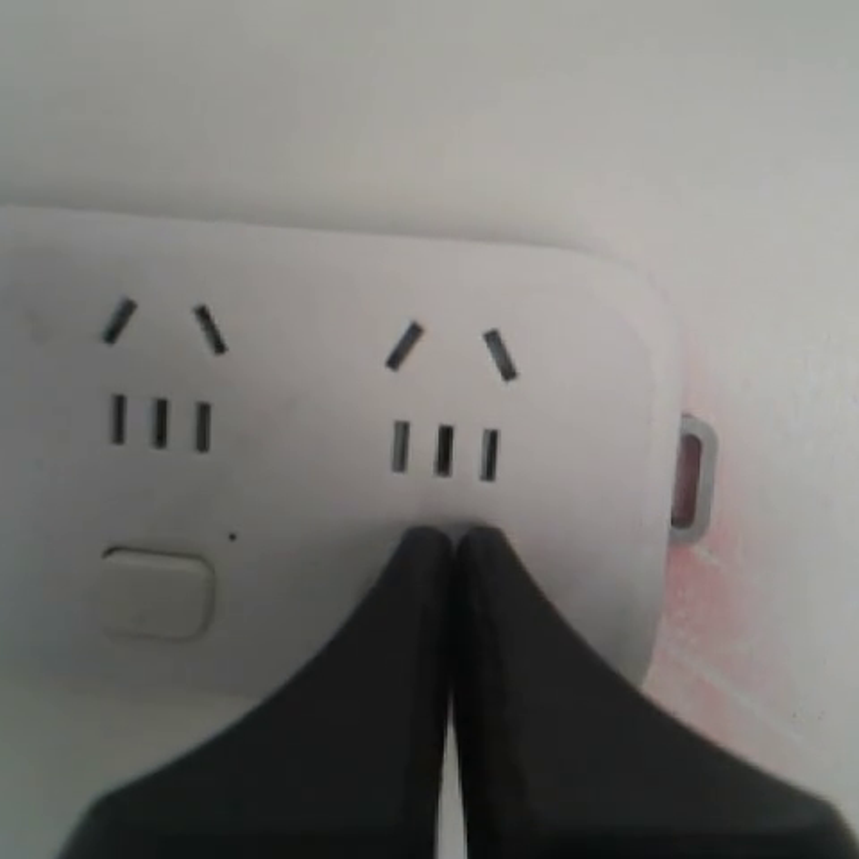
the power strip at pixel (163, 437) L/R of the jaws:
left
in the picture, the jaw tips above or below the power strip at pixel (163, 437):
below
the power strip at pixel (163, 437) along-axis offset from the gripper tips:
2.1 cm
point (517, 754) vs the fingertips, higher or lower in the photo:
lower
